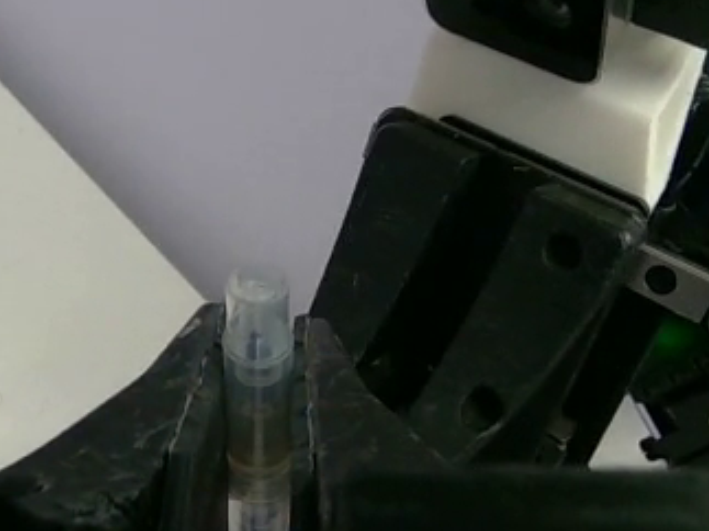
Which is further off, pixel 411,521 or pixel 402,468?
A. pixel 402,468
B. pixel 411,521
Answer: A.
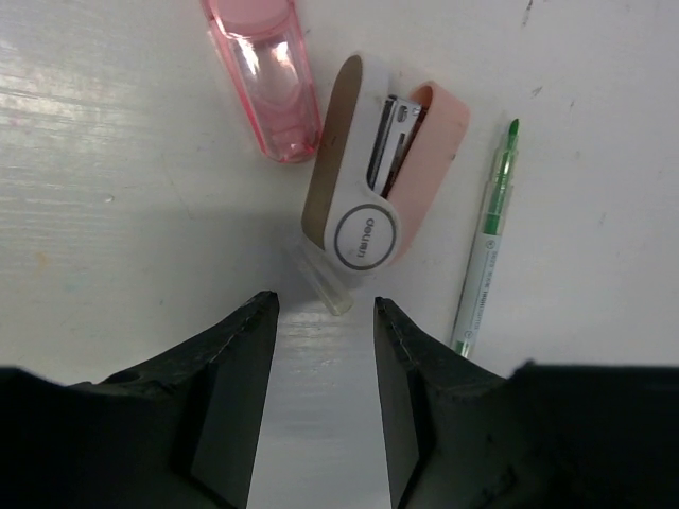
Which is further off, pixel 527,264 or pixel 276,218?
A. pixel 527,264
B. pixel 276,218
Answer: A.
